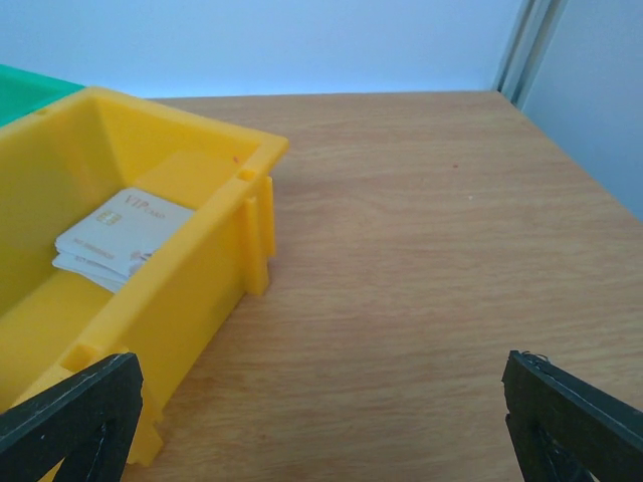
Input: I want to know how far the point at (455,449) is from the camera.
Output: 16.0 centimetres
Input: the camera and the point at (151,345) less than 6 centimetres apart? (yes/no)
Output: No
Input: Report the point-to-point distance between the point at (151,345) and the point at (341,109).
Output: 30.6 centimetres
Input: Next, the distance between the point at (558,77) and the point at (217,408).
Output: 42.4 centimetres
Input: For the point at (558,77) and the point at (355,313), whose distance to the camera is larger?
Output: The point at (558,77)
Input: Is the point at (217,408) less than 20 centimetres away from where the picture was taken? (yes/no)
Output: Yes
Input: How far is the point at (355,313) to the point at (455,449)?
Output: 7.6 centimetres
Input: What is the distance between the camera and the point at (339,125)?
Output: 35.7 centimetres
